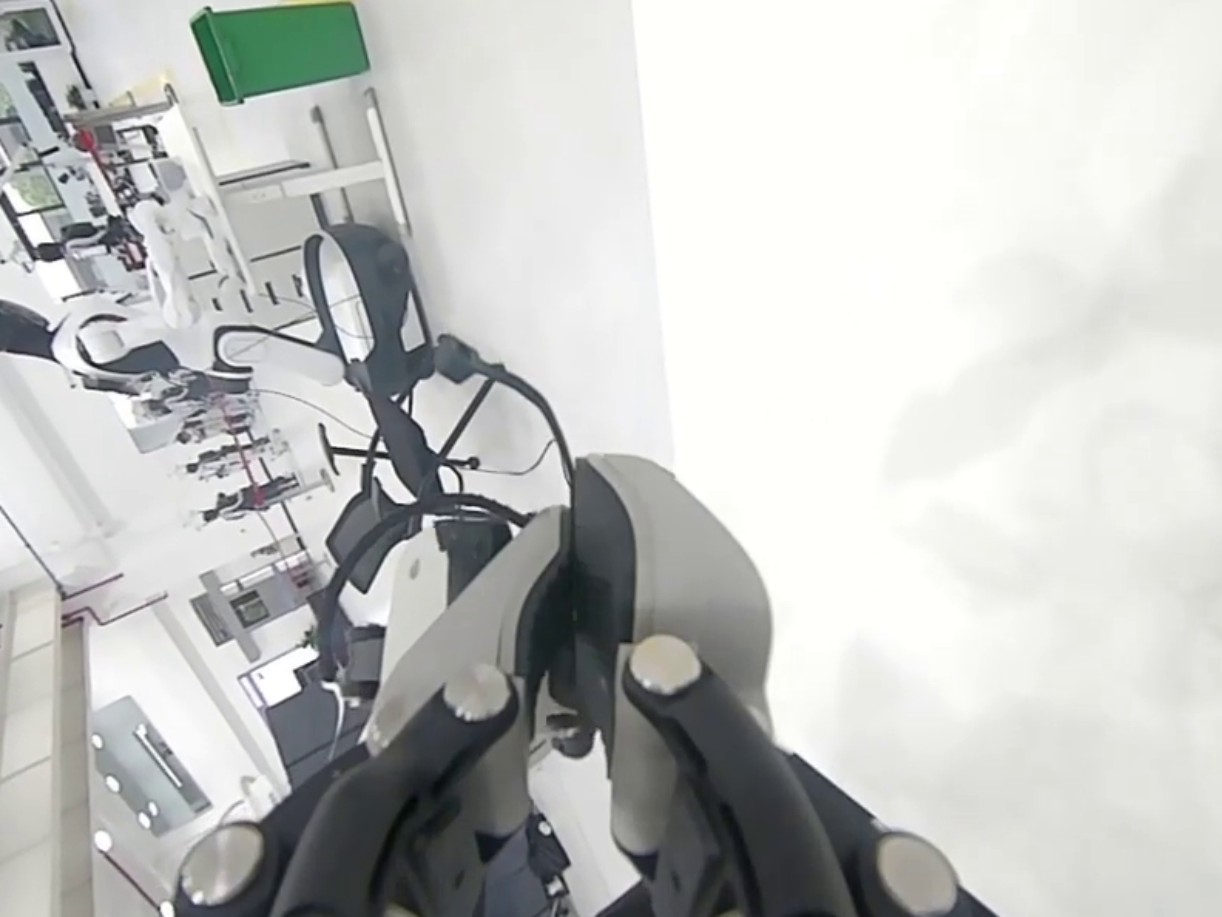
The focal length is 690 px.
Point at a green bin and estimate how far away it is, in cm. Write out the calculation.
Pixel: (278, 48)
Edge pixels: (204, 60), (360, 23)
Size in the image = √((360 - 204)² + (60 - 23)²) = 160 px
True size ≈ 50.1 cm
Depth = focal length × true size / size in the image = 690 × 50.1 / 160 = 216.1 cm
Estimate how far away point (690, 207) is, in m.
0.424
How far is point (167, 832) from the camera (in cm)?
669.1
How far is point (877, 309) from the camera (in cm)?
34.6
